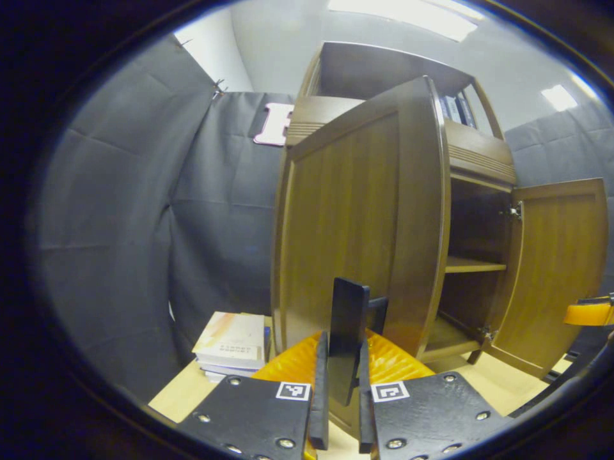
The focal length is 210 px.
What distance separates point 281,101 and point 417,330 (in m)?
1.28

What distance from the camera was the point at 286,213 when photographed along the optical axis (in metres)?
0.34

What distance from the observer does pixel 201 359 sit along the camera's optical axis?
35.5 cm

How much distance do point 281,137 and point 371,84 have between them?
532 mm

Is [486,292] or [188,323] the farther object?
[188,323]

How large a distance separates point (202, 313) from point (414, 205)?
102.1 cm

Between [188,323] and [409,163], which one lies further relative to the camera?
[188,323]

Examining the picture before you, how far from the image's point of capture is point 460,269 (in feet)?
1.15

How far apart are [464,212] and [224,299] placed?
3.501 ft

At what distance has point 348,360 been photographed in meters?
0.10

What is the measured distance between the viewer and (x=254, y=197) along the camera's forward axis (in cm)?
90.5

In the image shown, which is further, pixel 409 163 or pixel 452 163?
pixel 452 163

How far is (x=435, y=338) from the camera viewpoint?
46.2cm

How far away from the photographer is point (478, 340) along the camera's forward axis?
353mm

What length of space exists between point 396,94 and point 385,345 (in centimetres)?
22.5

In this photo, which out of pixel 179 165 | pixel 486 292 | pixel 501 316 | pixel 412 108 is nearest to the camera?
pixel 412 108

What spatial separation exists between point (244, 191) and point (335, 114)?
64.7 cm

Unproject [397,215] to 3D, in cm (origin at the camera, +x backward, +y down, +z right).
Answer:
(-13.5, -1.2, 6.4)

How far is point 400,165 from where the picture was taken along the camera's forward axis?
0.13 metres

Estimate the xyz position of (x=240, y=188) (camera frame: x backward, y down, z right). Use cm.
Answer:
(-89.4, -21.6, -31.0)

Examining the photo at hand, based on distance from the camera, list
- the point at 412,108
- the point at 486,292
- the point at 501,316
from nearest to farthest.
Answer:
the point at 412,108, the point at 501,316, the point at 486,292

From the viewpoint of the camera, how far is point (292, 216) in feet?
1.04

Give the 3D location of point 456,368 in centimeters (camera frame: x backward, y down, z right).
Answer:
(-36.3, 50.5, 44.2)
